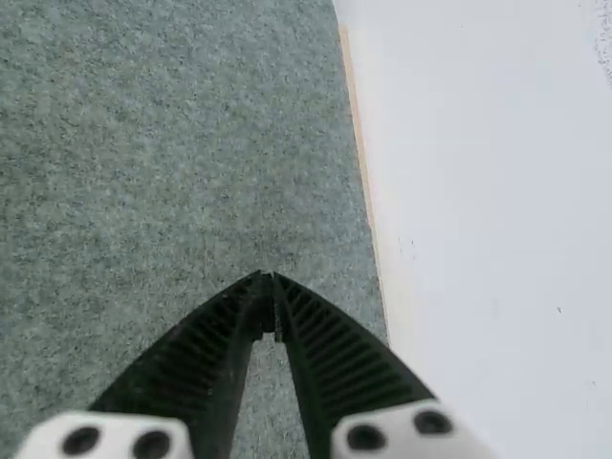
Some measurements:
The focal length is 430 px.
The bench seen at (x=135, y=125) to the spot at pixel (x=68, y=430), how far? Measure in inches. 10.4
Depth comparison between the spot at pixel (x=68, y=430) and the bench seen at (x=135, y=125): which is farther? bench seen at (x=135, y=125)
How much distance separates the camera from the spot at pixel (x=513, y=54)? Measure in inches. 13.4
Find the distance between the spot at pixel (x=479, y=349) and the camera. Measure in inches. 13.6
